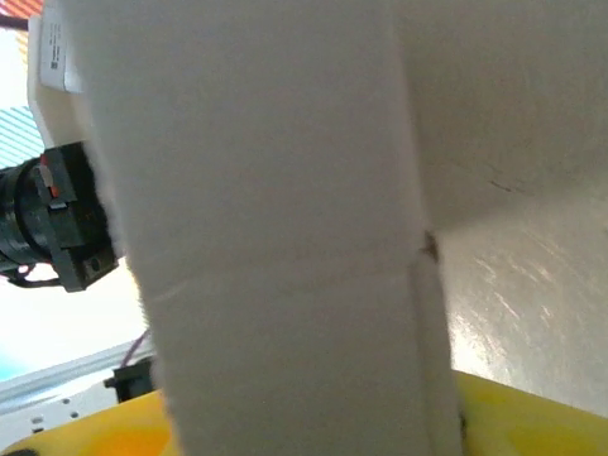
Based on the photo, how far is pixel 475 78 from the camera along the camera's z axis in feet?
0.45

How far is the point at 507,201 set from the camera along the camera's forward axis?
0.14m

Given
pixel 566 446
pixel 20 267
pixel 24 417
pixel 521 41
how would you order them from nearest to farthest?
pixel 566 446 → pixel 521 41 → pixel 20 267 → pixel 24 417

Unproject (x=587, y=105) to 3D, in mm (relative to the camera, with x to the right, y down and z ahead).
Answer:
(64, -28, 108)

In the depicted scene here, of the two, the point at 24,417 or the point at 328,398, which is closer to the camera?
the point at 328,398

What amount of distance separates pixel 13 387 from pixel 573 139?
80.3cm

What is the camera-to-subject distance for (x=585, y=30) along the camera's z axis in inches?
4.08

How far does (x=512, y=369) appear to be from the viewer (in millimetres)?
157

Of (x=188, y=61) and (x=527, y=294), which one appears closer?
(x=188, y=61)

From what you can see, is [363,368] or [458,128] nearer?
[363,368]

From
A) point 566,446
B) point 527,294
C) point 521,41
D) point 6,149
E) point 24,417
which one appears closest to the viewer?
point 566,446

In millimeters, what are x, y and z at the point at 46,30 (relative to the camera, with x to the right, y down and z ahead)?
(-121, -92, 233)

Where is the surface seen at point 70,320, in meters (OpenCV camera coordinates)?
(-0.350, 0.138, 0.765)

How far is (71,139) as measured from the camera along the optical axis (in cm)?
25.0

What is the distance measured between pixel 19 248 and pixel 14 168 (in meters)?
0.04

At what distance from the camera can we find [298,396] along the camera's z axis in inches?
2.24

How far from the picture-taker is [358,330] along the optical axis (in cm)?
5.5

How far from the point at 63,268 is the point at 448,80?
0.610ft

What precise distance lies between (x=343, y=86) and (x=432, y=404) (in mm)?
38

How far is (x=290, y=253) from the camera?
0.175 ft

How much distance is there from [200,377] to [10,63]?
0.64 m

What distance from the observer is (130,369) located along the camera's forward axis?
19.89 inches
